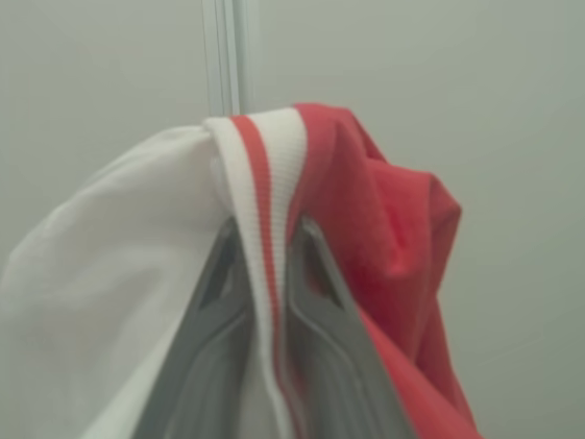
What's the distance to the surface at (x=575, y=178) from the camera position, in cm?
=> around 80.1 centimetres
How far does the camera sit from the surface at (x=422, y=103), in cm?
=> around 73.4 centimetres
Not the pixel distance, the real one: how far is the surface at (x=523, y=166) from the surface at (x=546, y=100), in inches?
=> around 4.5 inches
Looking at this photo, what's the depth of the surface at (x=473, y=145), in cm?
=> around 75.5 centimetres
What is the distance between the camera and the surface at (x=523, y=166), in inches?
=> around 30.6 inches
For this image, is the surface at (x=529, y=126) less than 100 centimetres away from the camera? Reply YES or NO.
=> YES
